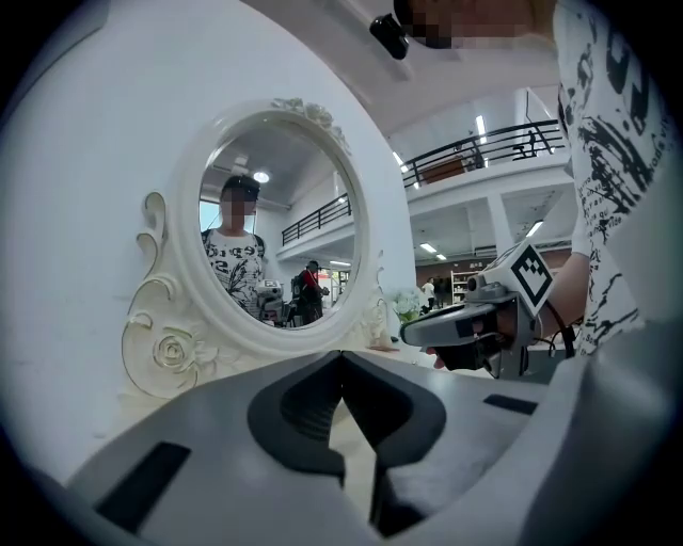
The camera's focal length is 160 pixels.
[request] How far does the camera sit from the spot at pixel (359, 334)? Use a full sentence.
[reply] The camera sees the spot at pixel (359, 334) at a depth of 44 centimeters.
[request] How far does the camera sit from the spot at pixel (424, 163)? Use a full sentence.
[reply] The camera sees the spot at pixel (424, 163) at a depth of 266 centimeters.
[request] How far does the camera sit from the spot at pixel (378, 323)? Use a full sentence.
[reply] The camera sees the spot at pixel (378, 323) at a depth of 48 centimeters.
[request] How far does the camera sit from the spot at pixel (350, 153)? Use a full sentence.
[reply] The camera sees the spot at pixel (350, 153) at a depth of 47 centimeters.
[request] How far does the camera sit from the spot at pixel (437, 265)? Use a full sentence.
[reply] The camera sees the spot at pixel (437, 265) at a depth of 526 centimeters.
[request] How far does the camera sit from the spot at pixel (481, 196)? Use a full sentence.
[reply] The camera sees the spot at pixel (481, 196) at a depth of 189 centimeters.
